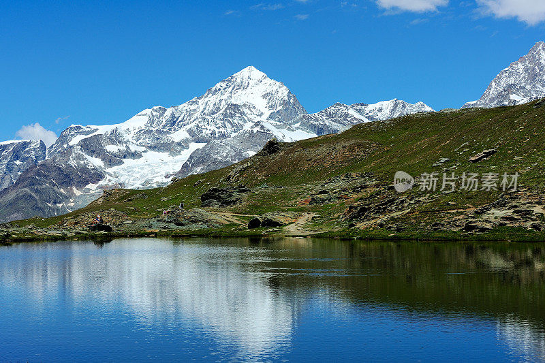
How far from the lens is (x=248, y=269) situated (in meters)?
73.6

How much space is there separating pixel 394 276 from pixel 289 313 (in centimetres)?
2095

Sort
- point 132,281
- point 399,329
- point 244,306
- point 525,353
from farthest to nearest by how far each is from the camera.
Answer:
point 132,281, point 244,306, point 399,329, point 525,353

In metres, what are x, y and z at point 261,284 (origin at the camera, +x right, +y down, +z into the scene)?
(-1.24, 12.13, 61.31)

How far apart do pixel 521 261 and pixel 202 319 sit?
46403 mm

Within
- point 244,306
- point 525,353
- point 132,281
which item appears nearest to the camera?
point 525,353

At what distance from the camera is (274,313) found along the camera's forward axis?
46.9 metres

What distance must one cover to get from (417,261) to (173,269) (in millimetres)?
35371

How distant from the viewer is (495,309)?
150 ft

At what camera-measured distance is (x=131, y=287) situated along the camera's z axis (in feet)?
203

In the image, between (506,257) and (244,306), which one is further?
(506,257)

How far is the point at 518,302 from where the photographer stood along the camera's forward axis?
47688 mm

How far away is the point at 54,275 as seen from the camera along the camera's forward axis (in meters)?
72.6

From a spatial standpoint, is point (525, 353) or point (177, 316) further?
point (177, 316)

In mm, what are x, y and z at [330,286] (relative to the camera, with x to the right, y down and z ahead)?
(6469, 11790, 58438)

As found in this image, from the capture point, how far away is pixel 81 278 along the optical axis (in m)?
69.6

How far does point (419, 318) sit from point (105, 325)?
2651cm

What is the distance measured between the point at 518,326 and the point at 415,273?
77.9 ft

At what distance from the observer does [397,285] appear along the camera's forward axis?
189 feet

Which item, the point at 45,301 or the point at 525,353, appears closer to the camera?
the point at 525,353

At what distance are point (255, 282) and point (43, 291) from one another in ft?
81.0

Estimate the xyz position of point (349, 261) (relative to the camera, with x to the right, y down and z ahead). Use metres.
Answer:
(11.36, 11.91, 77.06)

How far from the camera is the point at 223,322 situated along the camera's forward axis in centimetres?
4450
